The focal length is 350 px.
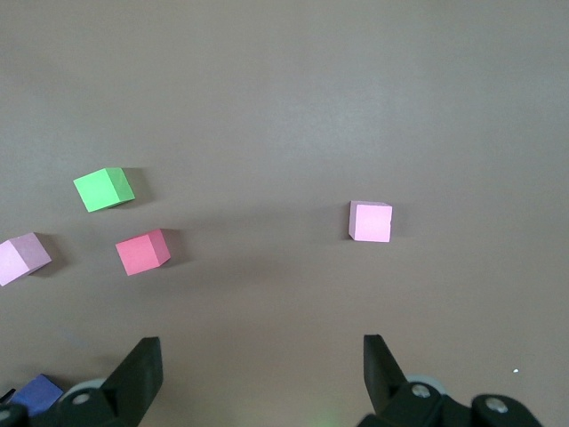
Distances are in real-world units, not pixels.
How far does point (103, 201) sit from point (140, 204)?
0.07 metres

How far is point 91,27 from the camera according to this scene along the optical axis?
1.912ft

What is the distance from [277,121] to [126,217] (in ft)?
1.08

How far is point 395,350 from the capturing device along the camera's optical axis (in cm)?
67.8

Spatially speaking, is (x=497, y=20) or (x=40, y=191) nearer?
(x=497, y=20)

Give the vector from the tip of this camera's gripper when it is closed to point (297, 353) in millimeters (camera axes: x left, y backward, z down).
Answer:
(-32, -515, 215)

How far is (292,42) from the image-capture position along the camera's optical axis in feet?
1.92

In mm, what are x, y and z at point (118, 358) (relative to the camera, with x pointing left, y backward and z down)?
(336, -683, 286)

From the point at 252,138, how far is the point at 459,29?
398 mm

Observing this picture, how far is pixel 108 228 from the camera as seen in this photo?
2.095 feet

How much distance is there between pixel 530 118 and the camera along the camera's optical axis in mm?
603

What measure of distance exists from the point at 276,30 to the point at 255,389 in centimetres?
67.7

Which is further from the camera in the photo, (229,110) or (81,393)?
(229,110)

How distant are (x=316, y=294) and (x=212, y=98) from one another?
1.330 feet

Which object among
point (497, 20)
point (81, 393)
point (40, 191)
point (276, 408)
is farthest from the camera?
point (276, 408)

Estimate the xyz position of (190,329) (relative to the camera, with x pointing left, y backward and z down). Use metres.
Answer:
(0.188, -0.672, 0.225)

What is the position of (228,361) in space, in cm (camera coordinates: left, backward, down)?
(11.5, -68.3, 29.2)

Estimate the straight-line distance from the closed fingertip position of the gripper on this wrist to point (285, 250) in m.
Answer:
0.48

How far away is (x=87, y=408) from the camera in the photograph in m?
0.10

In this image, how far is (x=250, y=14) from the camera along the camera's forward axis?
578 millimetres

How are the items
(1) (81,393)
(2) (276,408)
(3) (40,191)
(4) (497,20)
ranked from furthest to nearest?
(2) (276,408)
(3) (40,191)
(4) (497,20)
(1) (81,393)

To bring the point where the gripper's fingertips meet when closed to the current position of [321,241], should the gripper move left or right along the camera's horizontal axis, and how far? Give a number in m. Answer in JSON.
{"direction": "right", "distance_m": 0.075}

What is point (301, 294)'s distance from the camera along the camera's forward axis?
659mm

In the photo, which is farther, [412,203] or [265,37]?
[412,203]

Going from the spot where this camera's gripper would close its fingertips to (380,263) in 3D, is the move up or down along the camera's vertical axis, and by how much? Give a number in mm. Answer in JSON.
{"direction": "down", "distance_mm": 32}

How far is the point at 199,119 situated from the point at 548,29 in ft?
2.02

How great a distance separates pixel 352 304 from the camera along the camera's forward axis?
2.171ft
